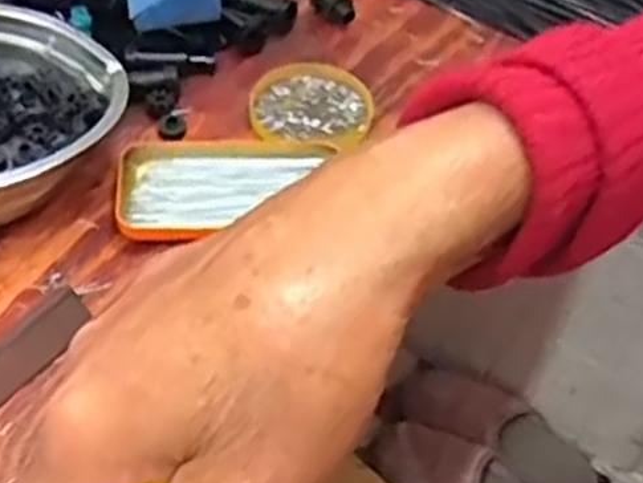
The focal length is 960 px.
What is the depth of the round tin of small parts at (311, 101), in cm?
66.0
